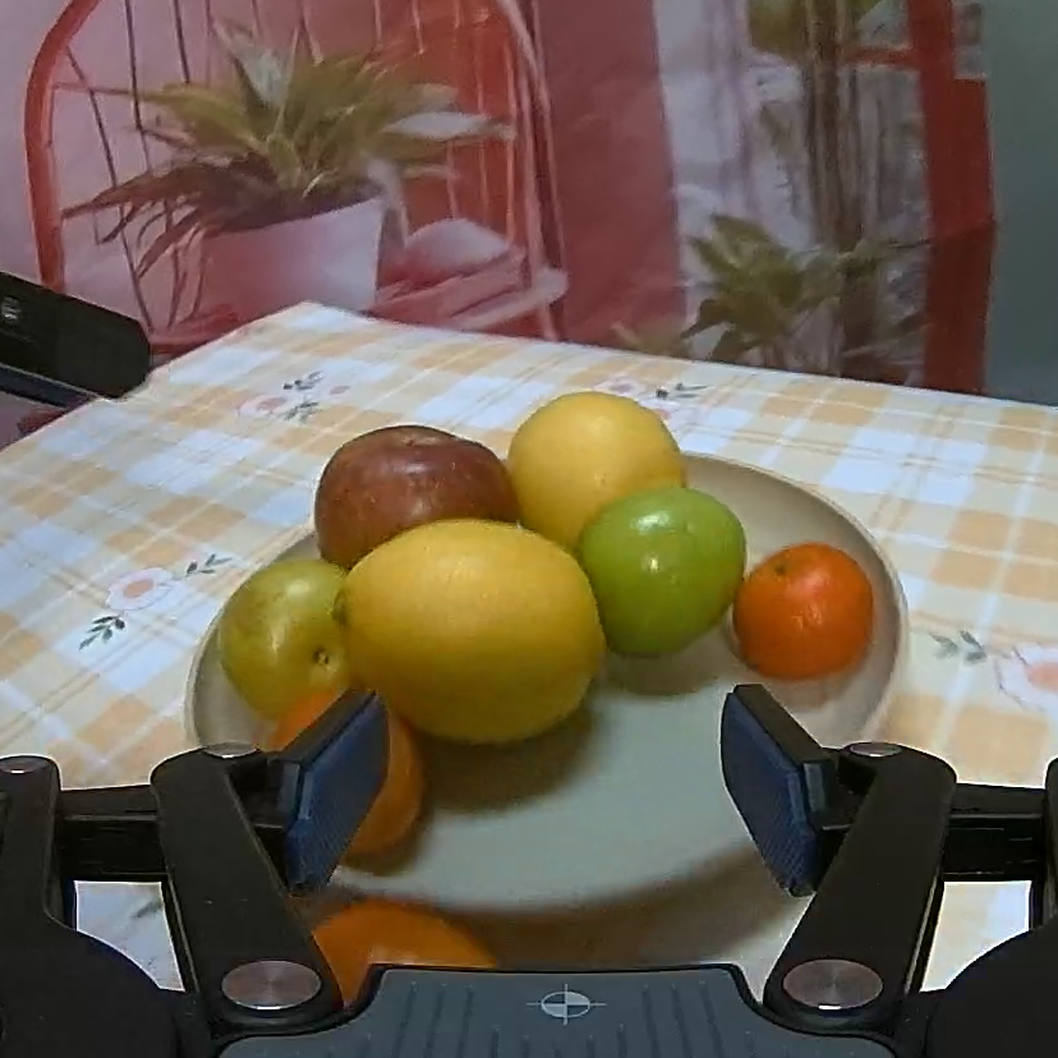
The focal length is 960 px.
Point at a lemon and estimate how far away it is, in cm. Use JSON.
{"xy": [473, 629], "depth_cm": 21.7}
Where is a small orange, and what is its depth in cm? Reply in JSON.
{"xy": [806, 601], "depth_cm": 23.9}
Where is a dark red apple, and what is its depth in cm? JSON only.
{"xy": [395, 479], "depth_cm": 27.1}
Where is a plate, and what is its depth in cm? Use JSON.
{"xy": [608, 808], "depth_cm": 22.1}
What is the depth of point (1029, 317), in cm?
139.1
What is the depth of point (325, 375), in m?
0.54
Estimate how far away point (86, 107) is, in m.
0.60
